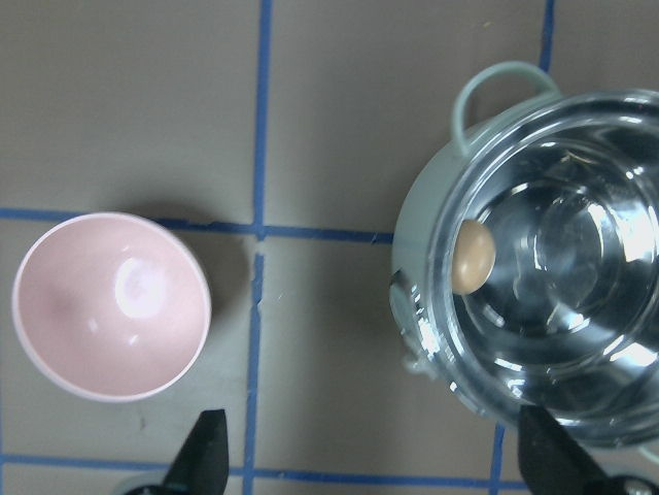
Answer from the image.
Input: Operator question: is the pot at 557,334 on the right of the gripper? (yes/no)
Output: yes
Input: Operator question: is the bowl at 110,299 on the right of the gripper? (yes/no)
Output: no
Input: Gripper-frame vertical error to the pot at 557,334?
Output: 4.5 centimeters down
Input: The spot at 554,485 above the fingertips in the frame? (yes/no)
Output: no
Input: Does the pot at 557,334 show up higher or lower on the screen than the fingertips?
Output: higher
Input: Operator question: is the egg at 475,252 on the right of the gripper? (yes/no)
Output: yes
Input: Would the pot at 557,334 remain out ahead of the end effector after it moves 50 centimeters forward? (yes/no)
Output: no
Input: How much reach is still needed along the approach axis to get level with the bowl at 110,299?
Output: 26.9 centimeters
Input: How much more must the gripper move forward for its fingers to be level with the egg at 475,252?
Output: 21.2 centimeters
